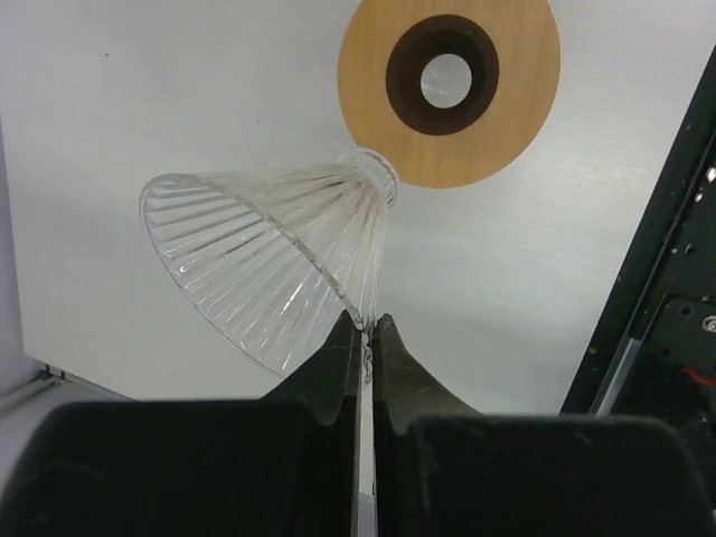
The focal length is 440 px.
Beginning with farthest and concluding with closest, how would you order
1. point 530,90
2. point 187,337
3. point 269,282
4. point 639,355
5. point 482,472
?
point 187,337
point 639,355
point 530,90
point 269,282
point 482,472

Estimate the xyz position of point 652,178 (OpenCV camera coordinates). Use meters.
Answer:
(0.229, -0.072, 0.343)

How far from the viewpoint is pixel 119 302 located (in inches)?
21.86

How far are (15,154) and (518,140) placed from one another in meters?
0.602

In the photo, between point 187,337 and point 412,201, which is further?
point 187,337

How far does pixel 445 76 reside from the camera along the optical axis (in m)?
0.354

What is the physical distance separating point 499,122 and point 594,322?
24.1 centimetres

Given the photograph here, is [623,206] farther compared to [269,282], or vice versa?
[623,206]

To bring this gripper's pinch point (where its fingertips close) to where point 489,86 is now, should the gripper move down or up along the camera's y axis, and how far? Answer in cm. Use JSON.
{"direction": "up", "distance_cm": 11.5}

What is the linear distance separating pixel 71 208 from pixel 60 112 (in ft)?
0.370

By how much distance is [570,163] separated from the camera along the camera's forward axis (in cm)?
35.7

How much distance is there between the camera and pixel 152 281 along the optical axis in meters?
0.528

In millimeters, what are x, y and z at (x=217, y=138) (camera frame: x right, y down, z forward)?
(-149, -134, 445)

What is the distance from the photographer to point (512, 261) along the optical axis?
1.292 feet

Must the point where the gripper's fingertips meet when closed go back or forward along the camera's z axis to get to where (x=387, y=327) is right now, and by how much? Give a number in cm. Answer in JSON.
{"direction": "back", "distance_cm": 2.3}

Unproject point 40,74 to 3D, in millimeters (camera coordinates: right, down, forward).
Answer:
(-364, -220, 488)

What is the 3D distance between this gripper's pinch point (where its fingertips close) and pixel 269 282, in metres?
0.064

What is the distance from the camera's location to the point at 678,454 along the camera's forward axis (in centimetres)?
3.1

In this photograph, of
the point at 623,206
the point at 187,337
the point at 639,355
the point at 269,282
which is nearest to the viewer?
the point at 269,282

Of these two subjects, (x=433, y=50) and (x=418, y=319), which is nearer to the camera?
(x=433, y=50)

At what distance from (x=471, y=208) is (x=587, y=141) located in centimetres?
10.6

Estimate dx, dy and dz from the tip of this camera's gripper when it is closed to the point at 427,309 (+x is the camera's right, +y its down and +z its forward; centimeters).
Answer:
(6.2, 2.0, 28.3)

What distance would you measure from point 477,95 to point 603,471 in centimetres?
23.6

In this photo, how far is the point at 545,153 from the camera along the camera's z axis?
1.181 ft

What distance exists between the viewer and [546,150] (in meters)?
0.359

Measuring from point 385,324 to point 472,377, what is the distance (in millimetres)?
340

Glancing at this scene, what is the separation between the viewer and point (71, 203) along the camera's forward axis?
1.744ft
